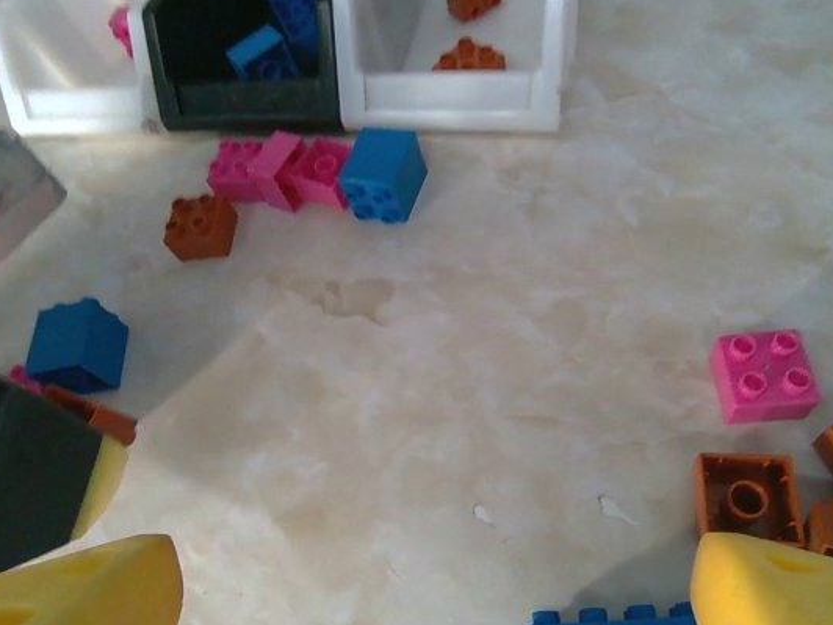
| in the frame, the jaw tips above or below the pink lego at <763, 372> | below |
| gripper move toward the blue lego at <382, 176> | left 26 millimeters / up 7 millimeters / forward 252 millimeters |
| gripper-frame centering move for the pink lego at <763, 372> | right 129 millimeters / down 46 millimeters |
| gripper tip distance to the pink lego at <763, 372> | 196 millimeters |
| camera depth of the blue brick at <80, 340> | 305 millimeters |
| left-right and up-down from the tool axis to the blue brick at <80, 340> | left 176 millimeters / down 64 millimeters |
